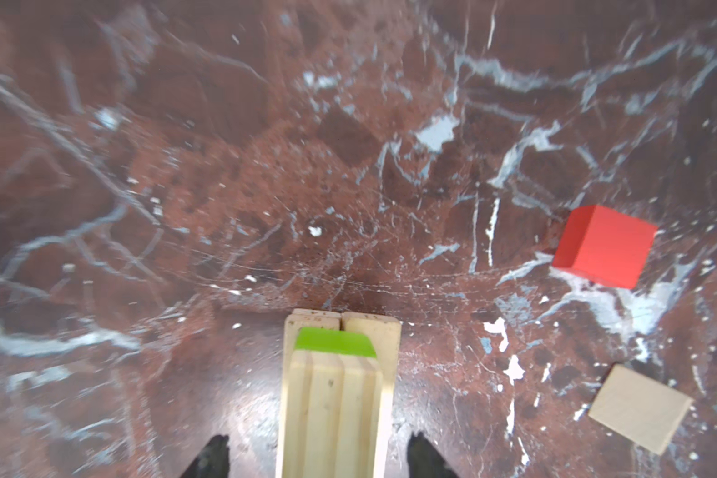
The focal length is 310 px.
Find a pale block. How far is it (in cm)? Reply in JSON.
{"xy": [637, 406], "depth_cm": 15.3}
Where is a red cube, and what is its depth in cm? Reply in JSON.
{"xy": [606, 241], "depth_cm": 14.4}
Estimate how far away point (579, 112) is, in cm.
15.5
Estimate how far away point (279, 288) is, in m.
0.167
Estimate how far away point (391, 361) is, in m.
0.137
